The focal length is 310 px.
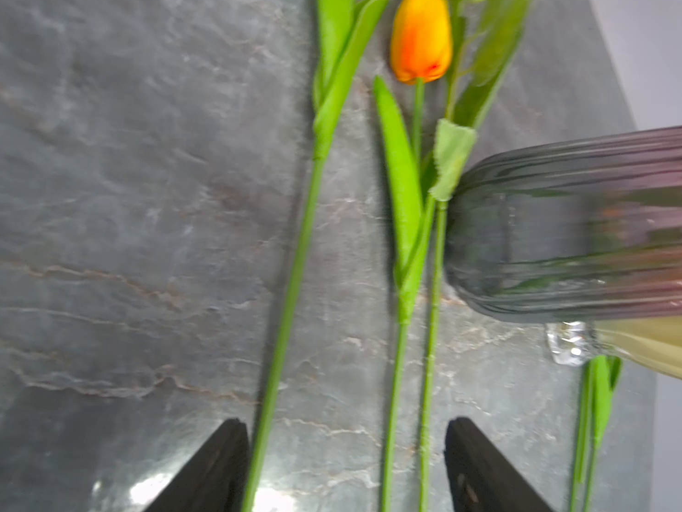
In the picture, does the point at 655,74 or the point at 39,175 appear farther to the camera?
the point at 655,74

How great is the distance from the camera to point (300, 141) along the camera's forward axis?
146mm

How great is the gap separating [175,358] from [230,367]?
2.1cm

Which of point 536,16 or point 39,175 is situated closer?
point 39,175

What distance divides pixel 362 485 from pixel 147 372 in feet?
0.390

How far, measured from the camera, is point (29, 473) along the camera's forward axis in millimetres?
90

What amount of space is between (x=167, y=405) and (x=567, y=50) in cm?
48.7

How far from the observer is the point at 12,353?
89 millimetres

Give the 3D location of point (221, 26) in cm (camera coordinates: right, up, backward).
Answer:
(-4.9, 8.7, -12.7)

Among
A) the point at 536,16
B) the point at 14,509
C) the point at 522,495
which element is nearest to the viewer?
the point at 522,495

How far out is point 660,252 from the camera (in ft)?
0.431

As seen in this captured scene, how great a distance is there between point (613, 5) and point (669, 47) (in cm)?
10.9

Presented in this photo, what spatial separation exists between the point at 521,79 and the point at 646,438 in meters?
0.596

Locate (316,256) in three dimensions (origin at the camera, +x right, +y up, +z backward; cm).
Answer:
(-1.2, 0.0, -14.9)

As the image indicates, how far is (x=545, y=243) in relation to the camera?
15.8cm

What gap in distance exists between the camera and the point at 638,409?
48.0 cm

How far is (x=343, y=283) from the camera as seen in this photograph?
0.517ft

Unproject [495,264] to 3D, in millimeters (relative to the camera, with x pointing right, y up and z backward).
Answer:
(87, -5, -174)

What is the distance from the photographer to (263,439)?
0.427 feet

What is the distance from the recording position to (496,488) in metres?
0.066

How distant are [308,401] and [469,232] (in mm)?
126

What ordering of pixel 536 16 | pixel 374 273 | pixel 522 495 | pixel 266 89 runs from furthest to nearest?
pixel 536 16 > pixel 374 273 > pixel 266 89 > pixel 522 495

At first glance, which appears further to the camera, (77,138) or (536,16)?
(536,16)
